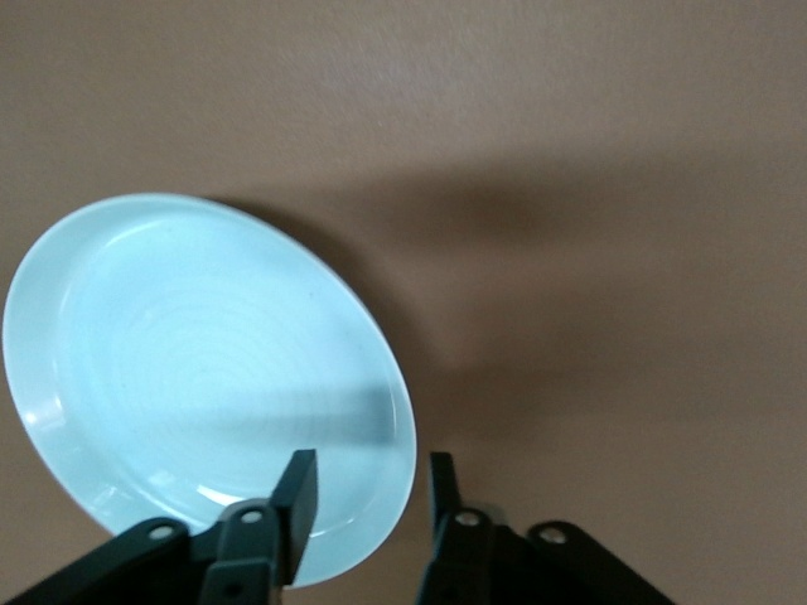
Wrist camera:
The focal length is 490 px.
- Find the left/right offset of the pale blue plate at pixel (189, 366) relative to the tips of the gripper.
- 87mm left.
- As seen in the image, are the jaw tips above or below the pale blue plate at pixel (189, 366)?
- Below.
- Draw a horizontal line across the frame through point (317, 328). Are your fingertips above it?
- No.
